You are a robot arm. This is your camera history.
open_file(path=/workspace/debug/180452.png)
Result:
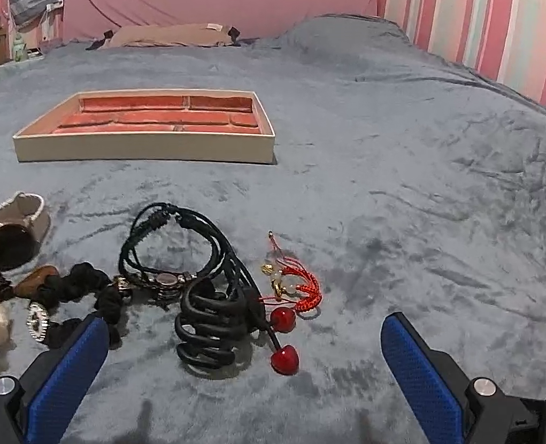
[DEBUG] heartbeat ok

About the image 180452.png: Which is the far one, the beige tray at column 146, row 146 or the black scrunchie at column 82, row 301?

The beige tray.

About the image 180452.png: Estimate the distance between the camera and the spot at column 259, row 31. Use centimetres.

174.1cm.

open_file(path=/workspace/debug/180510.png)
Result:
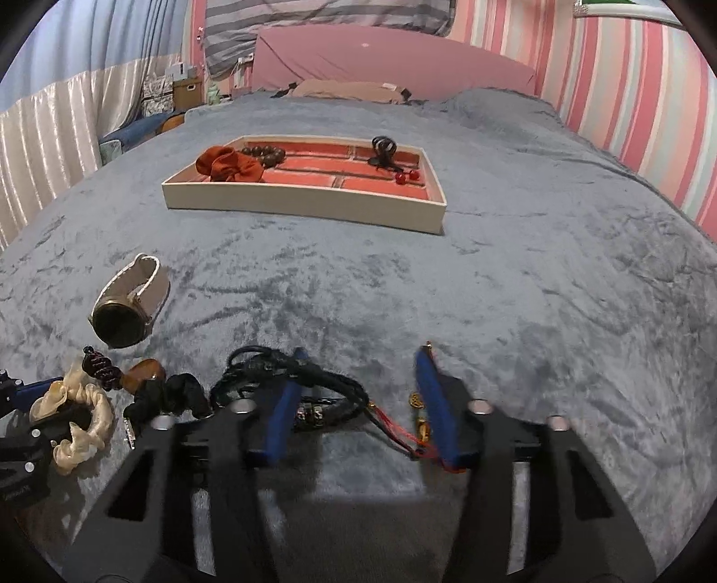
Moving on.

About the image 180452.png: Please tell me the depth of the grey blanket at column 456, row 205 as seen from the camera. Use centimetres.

36.0cm.

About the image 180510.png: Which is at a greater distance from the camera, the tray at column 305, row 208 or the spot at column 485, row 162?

The spot at column 485, row 162.

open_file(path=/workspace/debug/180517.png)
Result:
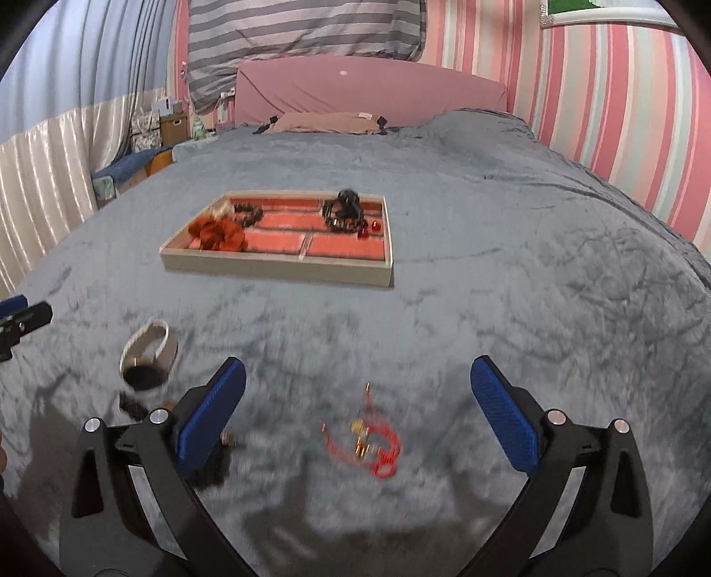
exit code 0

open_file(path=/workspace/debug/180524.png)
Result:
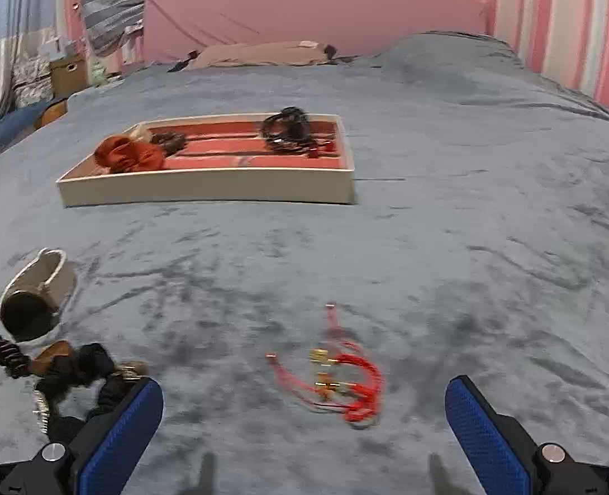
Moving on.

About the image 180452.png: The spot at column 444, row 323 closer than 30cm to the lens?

Yes.

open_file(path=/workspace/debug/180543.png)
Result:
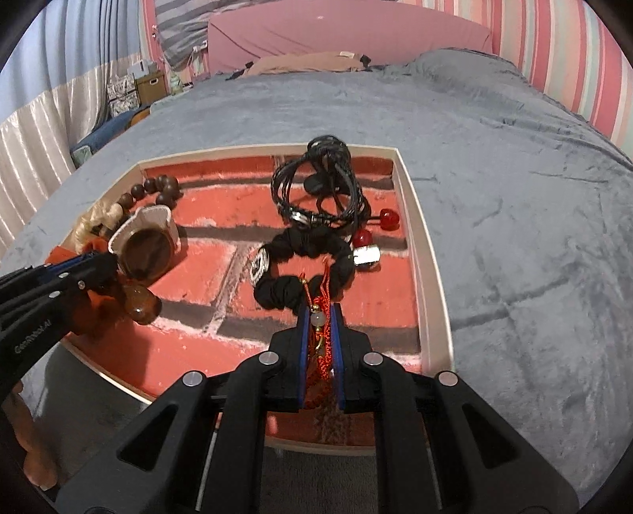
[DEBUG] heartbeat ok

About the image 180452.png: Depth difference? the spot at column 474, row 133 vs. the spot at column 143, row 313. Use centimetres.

30.3cm.

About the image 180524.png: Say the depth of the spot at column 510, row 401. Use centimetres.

16.1cm.

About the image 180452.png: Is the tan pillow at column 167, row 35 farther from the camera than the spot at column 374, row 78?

Yes.

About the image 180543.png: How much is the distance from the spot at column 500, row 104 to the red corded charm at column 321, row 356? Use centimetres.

74.8cm.

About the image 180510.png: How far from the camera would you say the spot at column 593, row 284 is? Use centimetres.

23.4cm.

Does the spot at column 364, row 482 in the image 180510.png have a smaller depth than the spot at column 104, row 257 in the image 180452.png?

Yes.

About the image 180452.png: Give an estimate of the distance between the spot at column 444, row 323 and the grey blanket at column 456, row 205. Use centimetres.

19.5cm.

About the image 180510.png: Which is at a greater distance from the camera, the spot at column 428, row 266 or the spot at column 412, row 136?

The spot at column 412, row 136.

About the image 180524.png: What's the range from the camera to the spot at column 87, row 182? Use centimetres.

31.7cm.

